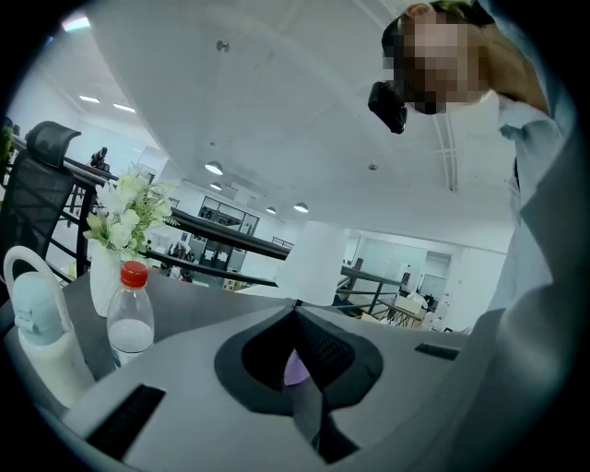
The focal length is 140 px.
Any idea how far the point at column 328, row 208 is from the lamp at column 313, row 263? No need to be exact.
5.2 m.

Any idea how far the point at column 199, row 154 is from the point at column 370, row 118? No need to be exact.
5.5 m.

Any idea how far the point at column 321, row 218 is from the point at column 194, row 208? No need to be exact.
6.4 m.

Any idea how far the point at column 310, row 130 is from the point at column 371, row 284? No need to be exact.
5.0 m.

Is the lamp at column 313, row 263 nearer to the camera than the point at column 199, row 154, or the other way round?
The lamp at column 313, row 263.

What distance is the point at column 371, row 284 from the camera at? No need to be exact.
4.3 m.

